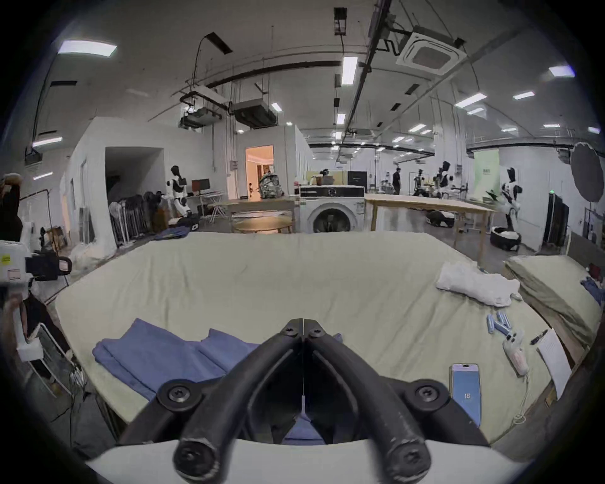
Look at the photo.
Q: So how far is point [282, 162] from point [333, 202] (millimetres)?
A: 5321 millimetres.
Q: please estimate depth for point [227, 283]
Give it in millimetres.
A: 578 millimetres.
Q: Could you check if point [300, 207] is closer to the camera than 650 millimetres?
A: Nope.
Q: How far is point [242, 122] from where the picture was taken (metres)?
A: 4.904 metres.
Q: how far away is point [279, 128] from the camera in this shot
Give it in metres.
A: 5.743 metres.
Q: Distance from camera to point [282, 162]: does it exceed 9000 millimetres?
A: Nope.
